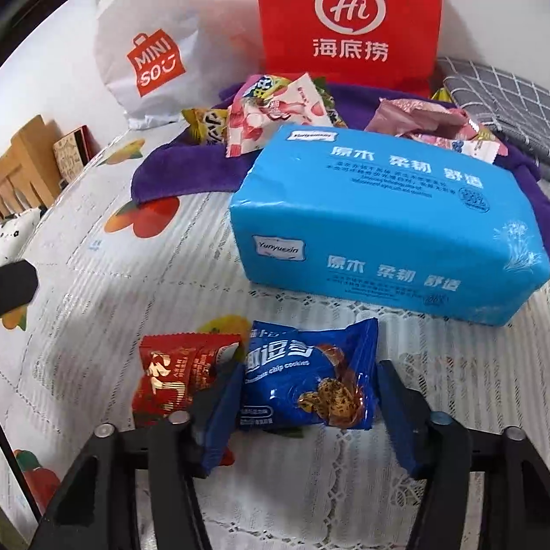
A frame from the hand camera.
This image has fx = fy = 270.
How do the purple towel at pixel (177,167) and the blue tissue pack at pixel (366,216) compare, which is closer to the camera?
the blue tissue pack

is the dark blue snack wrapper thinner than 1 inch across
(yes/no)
no

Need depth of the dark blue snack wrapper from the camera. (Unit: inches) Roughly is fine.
about 4 inches

